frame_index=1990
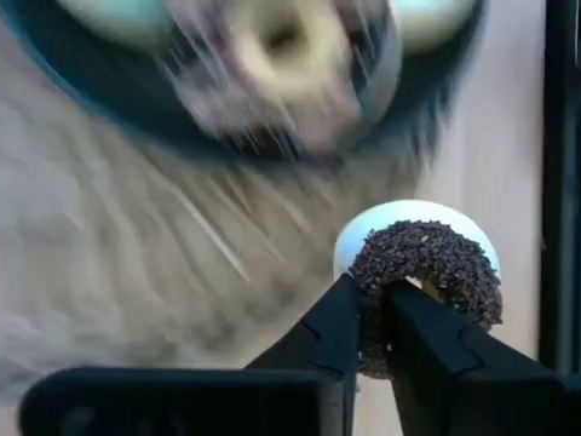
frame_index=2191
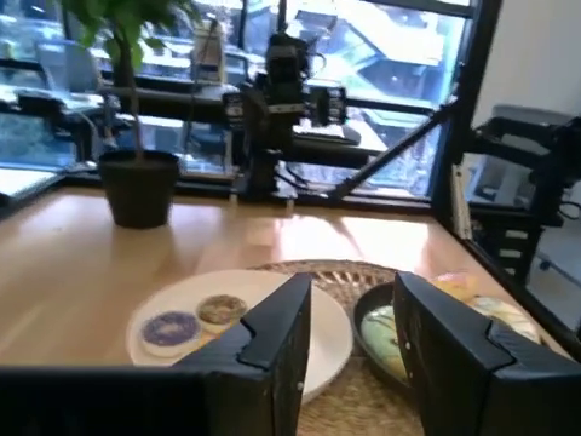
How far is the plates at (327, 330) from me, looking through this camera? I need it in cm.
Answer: 35.9 cm
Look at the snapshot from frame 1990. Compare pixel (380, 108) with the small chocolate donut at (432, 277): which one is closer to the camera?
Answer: The small chocolate donut at (432, 277)
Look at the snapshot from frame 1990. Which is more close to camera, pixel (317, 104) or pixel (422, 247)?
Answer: Pixel (422, 247)
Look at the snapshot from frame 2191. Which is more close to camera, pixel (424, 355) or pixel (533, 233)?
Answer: Pixel (424, 355)
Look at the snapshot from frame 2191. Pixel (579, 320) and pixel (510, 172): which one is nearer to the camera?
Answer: Pixel (579, 320)
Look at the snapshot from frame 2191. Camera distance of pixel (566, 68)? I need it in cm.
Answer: 228.6 cm
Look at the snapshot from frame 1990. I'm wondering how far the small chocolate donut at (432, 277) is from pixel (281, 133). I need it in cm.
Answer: 6.8 cm
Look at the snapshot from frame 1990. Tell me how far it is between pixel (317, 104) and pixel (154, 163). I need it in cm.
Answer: 6.3 cm
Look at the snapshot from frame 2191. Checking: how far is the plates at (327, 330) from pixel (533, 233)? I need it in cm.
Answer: 60.1 cm
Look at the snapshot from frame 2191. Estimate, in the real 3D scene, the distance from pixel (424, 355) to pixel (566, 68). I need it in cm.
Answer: 292.7 cm
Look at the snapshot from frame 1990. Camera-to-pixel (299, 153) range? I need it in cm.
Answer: 13.5 cm
